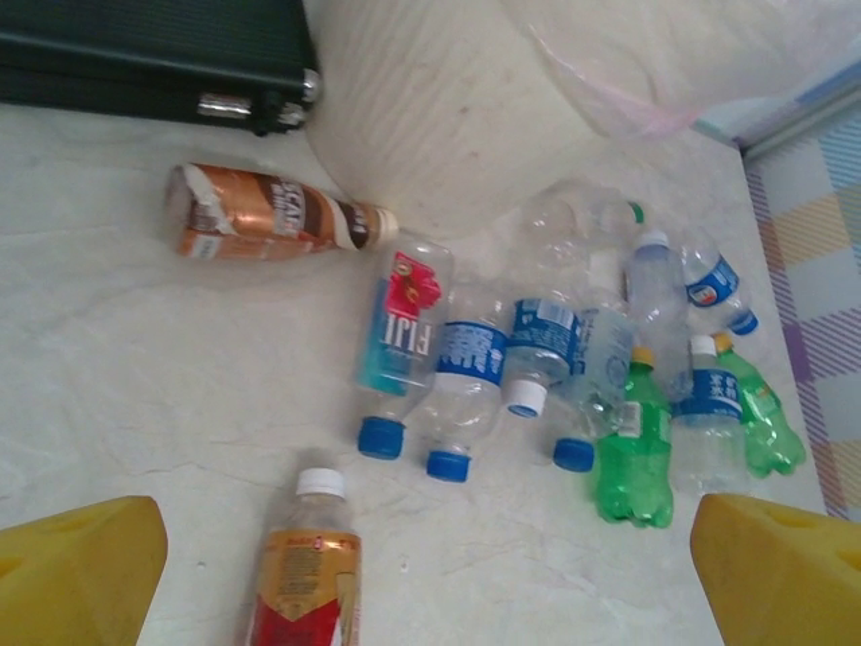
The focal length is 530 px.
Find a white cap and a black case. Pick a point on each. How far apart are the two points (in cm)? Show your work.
White cap: pixel (315, 481), depth ≈ 33.4 cm
Black case: pixel (198, 61), depth ≈ 33.4 cm
Offset across the image ≈ 27.8 cm
Depth offset = 33.4 - 33.4 = 0.0 cm
Total distance = √(offset across the image² + depth offset²) = √(27.8² + 0.0²) = 27.8 cm
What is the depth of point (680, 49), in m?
0.24
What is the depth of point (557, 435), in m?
0.46
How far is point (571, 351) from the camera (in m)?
0.43
